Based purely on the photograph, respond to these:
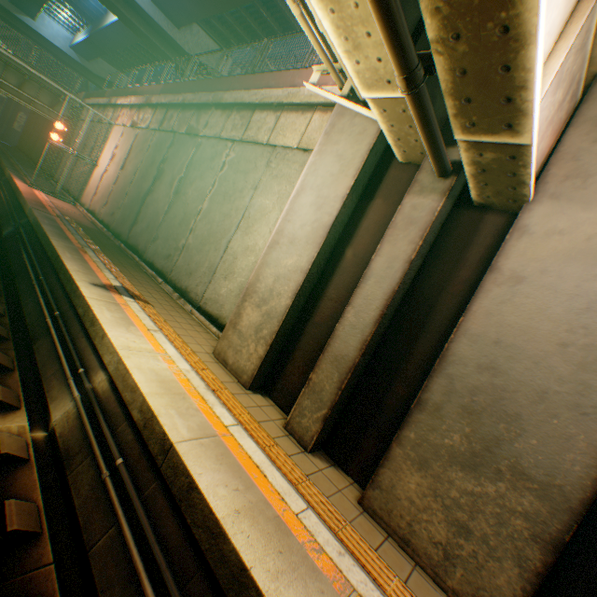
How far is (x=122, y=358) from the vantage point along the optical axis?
4.28 metres

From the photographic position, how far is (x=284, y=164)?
7.29 metres

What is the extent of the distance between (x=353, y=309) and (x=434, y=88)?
10.2ft

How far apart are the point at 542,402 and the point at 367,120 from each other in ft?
15.5

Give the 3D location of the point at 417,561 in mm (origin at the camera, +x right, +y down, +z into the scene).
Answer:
(1294, 2857, 3248)

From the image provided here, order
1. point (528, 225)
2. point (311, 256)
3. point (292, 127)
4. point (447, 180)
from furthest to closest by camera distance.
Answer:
point (292, 127) → point (311, 256) → point (447, 180) → point (528, 225)

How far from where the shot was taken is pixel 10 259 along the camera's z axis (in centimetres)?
880

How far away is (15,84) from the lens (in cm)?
2038

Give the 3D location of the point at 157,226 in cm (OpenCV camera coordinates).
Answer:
(-498, -255, 1052)

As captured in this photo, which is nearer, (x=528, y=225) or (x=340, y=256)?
(x=528, y=225)

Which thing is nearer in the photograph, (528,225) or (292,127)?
(528,225)

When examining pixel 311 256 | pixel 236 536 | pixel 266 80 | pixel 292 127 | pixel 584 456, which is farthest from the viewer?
pixel 266 80

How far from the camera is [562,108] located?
11.0 ft

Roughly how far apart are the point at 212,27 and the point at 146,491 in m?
29.8

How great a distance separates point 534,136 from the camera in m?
2.55

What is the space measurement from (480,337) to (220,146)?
9023 mm

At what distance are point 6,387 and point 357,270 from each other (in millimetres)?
5452

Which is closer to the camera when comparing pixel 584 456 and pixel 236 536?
pixel 236 536

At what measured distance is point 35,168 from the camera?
26.0 m

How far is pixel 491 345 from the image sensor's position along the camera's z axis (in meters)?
3.32

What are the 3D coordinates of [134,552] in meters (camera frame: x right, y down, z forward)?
(-1.53, 2.38, 2.80)

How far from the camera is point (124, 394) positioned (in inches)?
159

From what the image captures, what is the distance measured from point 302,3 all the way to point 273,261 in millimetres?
3939
